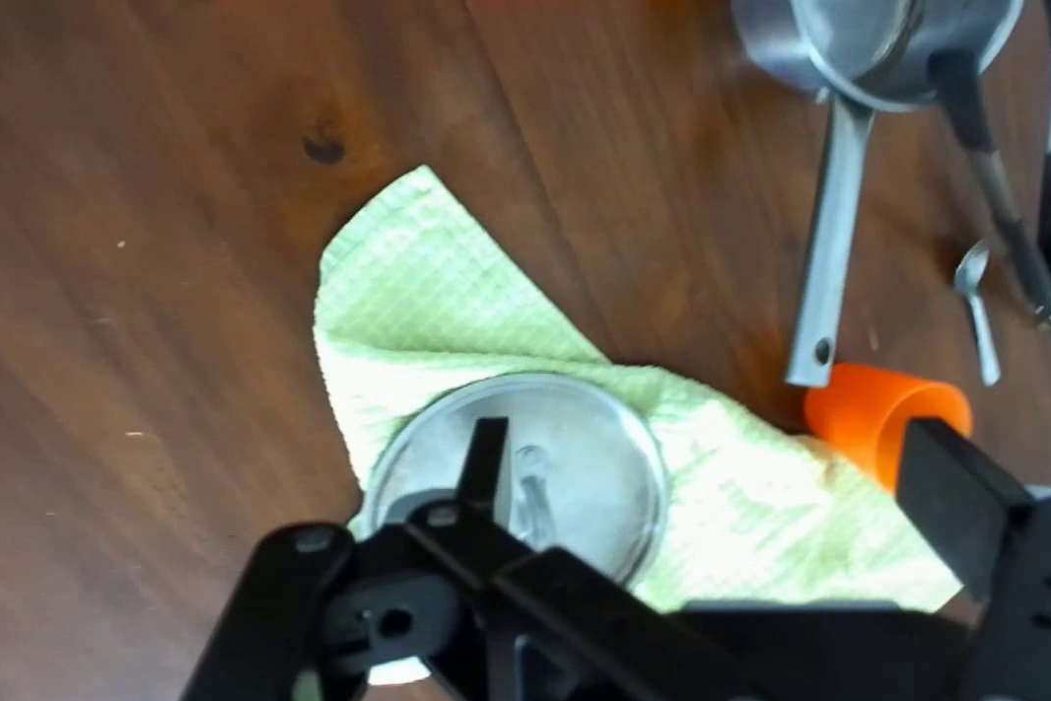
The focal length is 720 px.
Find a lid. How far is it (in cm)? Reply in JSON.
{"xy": [587, 454], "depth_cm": 44.6}
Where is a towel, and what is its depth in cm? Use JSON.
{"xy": [429, 275], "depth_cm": 40.1}
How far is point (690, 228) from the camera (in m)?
0.45
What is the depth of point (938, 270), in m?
0.53
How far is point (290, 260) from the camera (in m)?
0.38
